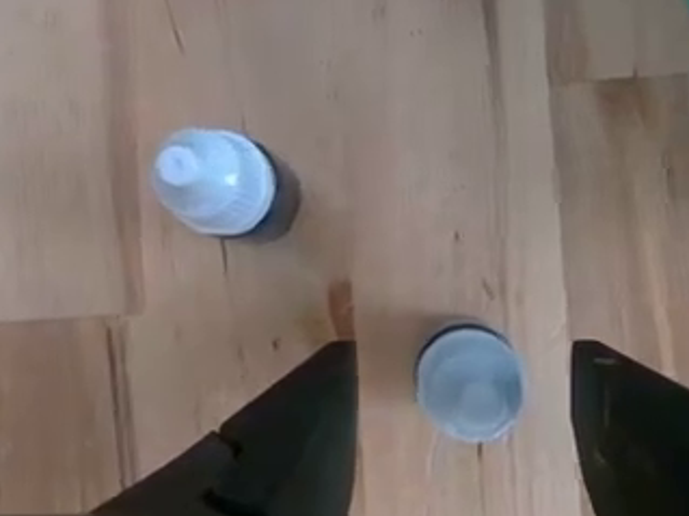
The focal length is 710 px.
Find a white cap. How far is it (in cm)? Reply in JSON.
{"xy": [221, 186], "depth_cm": 10.8}
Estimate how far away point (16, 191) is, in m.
0.151
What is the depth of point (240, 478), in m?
0.064
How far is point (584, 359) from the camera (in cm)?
9.9
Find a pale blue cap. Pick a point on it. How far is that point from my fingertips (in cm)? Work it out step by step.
Where the fingertips would meet: pixel (474, 370), depth: about 10.9 cm
Pale blue cap: pixel (469, 385), depth: about 10.5 cm
Forward = object depth - fingertip depth = 10.5 - 10.9 = -0.4 cm
Right of the fingertips: about -0.1 cm
Down from the fingertips: about 0.2 cm
Distance = sqrt(forward^2 + right^2 + down^2) = sqrt((-0.4)^2 + (-0.1)^2 + 0.2^2) = 0.5 cm
